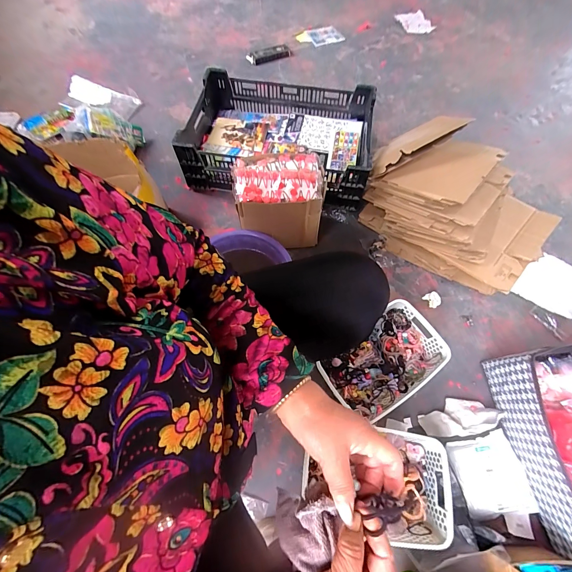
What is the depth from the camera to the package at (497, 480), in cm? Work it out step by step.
Edge pixels: (498, 428), (530, 514)
Actual size across the view ~ 20.8 cm
Size in pixels = sqrt((530 - 498)**2 + (514 - 428)**2) = 92 px
Focal length ~ 300 px
Depth = focal length * actual size / size in pixels = 300 * 20.8 / 92 = 67.8 cm
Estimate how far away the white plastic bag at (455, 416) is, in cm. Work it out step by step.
Edge pixels: (417, 421), (502, 413)
Actual size across the view ~ 20.8 cm
Size in pixels = sqrt((502 - 417)**2 + (421 - 413)**2) = 85 px
Depth = focal length * actual size / size in pixels = 300 * 20.8 / 85 = 73.4 cm
